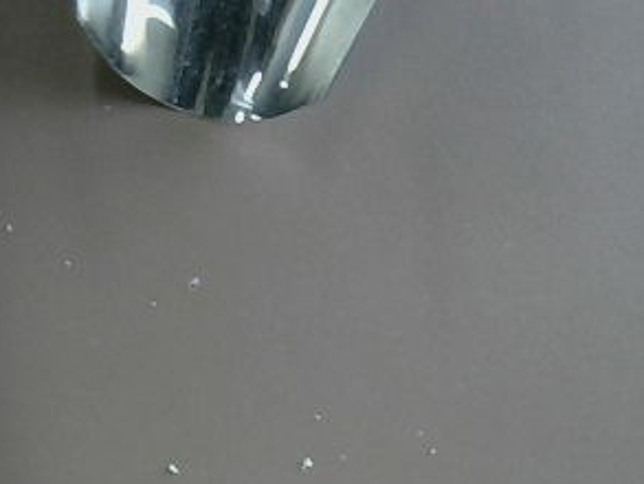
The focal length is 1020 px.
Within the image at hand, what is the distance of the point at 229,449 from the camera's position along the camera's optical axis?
0.298 m

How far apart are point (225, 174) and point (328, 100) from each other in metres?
0.037

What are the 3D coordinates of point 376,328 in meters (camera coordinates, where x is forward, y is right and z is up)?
(0.303, 0.016, -0.026)

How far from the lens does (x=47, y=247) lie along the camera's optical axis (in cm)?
29.1

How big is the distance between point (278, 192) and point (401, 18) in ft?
0.201

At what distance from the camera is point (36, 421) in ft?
0.956

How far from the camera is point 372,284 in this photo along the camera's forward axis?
302 millimetres

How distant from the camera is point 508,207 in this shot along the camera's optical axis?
1.006ft

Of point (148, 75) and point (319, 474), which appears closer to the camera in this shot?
point (148, 75)

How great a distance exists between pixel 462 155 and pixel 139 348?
0.111 m

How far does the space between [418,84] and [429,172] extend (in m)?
0.026

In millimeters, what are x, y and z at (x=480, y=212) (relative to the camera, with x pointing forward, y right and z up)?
(306, 47, 9)

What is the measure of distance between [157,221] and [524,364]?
118 mm

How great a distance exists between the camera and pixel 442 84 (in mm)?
304

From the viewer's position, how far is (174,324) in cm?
29.6

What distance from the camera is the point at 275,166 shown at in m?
0.298

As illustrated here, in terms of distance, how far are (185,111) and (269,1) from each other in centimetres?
3.7

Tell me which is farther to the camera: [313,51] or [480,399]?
[480,399]

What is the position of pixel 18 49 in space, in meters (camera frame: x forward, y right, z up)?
(0.289, -0.085, 0.053)

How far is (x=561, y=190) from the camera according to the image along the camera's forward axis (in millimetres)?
308
